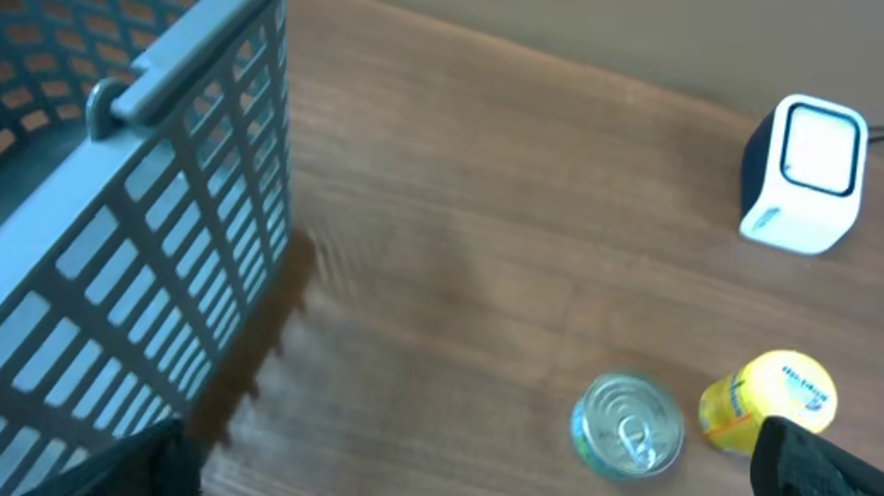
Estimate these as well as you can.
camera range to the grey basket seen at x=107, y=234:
7.8 inches.
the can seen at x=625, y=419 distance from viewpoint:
15.8 inches.
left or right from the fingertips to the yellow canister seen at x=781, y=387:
Right.
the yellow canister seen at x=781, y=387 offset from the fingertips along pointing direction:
8.5 inches.
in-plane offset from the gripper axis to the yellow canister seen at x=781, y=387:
Right: 7.9 inches and down: 6.5 inches.
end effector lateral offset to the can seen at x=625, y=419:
Right: 4.3 inches.
